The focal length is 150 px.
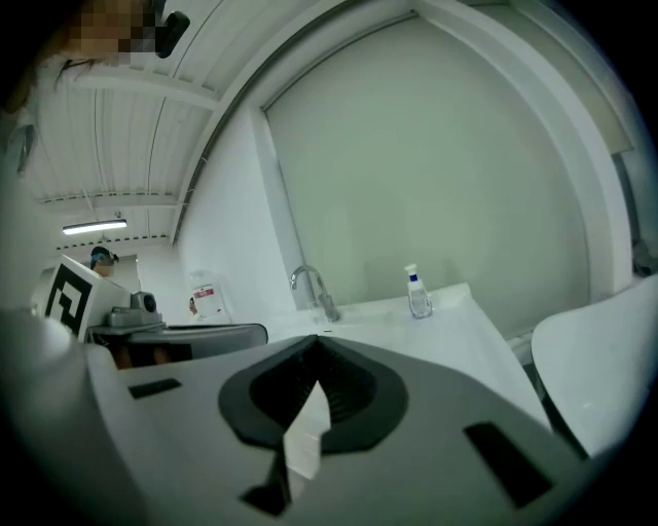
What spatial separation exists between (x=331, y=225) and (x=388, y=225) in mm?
289

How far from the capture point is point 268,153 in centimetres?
92.5

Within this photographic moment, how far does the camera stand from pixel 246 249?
1.00 metres

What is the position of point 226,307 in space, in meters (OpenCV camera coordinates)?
(-0.968, 0.441, 1.345)

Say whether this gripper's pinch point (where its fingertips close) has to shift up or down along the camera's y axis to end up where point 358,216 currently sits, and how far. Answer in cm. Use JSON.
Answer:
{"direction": "up", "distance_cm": 27.5}

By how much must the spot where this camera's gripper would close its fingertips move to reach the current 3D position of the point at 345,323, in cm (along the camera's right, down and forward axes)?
(8.4, 17.4, 45.1)

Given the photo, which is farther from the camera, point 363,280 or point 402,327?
point 363,280

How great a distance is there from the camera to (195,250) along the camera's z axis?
175.2 cm

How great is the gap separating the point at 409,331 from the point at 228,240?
4.352ft

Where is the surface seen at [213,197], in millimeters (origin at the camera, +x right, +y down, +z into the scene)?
(-1110, -646, 1277)

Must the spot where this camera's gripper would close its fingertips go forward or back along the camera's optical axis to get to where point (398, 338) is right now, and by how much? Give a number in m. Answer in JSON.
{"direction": "forward", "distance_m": 0.269}

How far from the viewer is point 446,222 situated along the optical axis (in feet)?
1.68

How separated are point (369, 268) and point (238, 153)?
128.2cm

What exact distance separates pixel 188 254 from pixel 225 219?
168.8cm

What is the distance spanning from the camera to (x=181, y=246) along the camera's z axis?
2.43 metres

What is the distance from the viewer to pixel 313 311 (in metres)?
0.64

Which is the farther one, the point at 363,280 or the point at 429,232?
the point at 363,280

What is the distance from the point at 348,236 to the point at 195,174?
7.569 feet

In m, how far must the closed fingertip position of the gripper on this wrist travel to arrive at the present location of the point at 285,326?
0.72

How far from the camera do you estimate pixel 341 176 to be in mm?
726

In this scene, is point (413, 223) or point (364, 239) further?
point (364, 239)

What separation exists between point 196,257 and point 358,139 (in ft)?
7.45

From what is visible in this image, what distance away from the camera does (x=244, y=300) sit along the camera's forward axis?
3.650 ft

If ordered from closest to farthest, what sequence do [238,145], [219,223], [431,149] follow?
[431,149], [238,145], [219,223]

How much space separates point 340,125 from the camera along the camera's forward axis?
0.68 meters

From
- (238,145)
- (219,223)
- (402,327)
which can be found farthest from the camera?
(219,223)

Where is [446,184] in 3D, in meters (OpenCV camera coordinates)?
(0.484, -0.314, 0.487)
